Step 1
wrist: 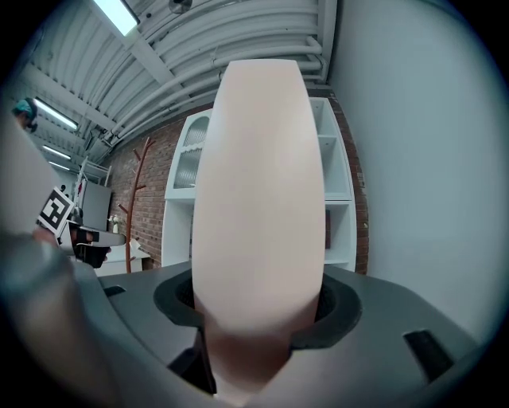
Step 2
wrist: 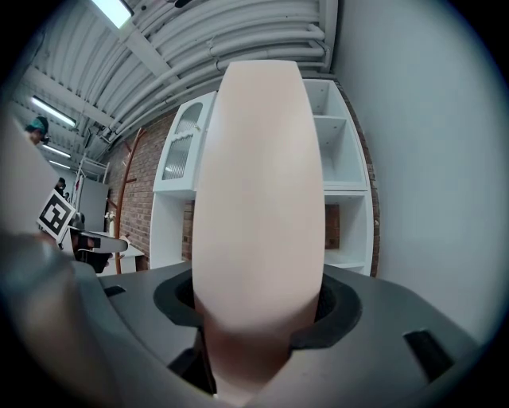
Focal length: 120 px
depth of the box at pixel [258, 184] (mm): 72
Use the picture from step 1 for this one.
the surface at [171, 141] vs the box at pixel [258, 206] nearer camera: box at pixel [258, 206]
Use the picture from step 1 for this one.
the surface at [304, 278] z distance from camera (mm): 56
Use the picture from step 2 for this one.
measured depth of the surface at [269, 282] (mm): 64
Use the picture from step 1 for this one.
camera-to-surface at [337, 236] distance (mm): 518
